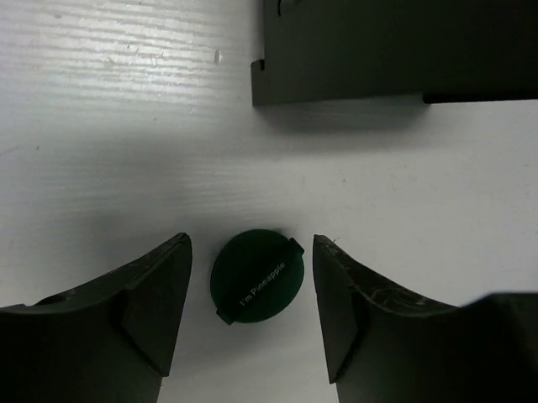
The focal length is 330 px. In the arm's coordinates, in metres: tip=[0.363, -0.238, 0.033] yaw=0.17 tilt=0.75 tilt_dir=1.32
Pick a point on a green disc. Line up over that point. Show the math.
Green disc: pixel (258, 269)
Spot straight below the gripper: (239, 230)
Gap right in the picture ≈ 0.008 m
Gap up in the picture ≈ -0.020 m
Picture right, in the arm's axes = (cos(yaw), sin(yaw)) = (cos(0.17), sin(0.17)) = (0.986, 0.169)
Picture up, in the arm's axes = (-sin(yaw), cos(yaw)) = (-0.169, 0.986)
Move = gap right · picture right + gap up · picture up = 0.008 · (0.986, 0.169) + (-0.020) · (-0.169, 0.986) = (0.011, -0.018) m
Goal = tip + move = (0.363, -0.238) + (0.011, -0.018) = (0.374, -0.256) m
Length of the move = √(0.011² + (-0.018)²) = 0.021 m
Lined up before the move (within 0.02 m)? 0.021 ≥ 0.02, so no
